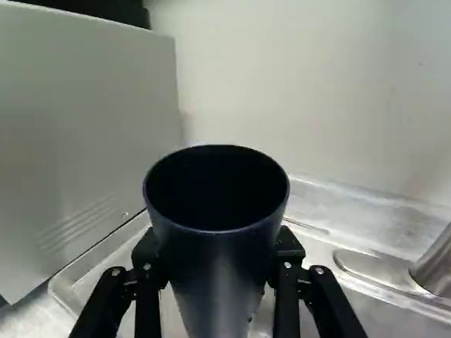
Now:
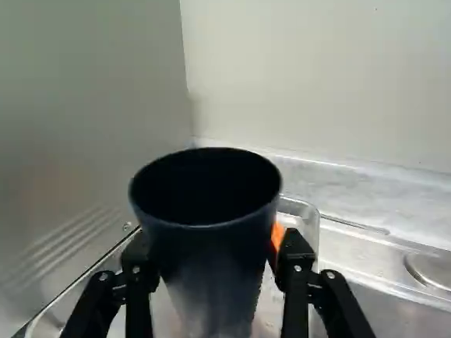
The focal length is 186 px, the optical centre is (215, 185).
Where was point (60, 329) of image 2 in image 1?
[70, 286]
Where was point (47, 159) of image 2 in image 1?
[74, 164]
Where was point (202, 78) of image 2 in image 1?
[192, 101]
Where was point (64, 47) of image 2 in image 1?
[91, 91]
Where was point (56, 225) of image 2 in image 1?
[75, 210]
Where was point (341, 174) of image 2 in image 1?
[295, 186]
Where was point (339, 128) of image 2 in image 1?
[294, 150]
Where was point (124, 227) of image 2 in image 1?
[122, 216]
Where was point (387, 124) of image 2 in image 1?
[328, 149]
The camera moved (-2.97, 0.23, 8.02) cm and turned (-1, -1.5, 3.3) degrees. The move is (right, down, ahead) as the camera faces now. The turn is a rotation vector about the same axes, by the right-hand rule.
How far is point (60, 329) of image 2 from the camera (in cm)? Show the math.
Same point in image 1: (70, 286)
Lens distortion: too large to triangulate
Depth by eye ≈ 18.1 cm
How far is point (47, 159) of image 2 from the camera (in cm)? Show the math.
Same point in image 1: (74, 164)
Lens distortion: small
Without the rotation = (74, 164) rotated by (1, 1.5, -3.3) degrees = (80, 169)
Shift in x = 80 − 47 = 33 px
Pixels from centre = 80 − 215 = -135 px
Depth = (focal length × move right − pixels from centre × move ahead) ÷ shift = (186 × (-2.97) − (-135) × 8.02) ÷ 33 = (-552.42 − (-1082.7)) ÷ 33 = 530.28 ÷ 33 = 16.1 cm
